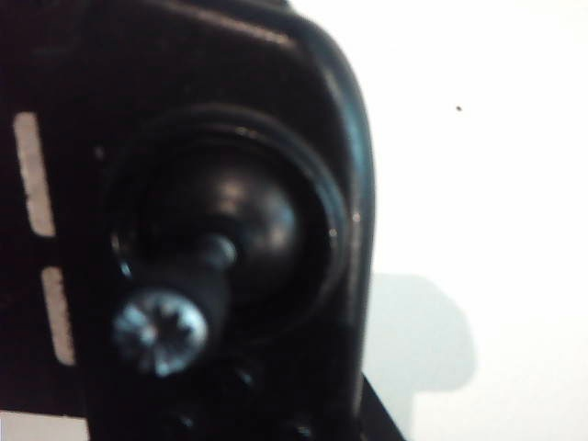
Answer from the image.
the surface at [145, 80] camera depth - 6.0 cm
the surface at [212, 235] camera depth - 6.0 cm
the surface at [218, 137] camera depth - 5.9 cm
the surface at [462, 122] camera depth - 8.5 cm
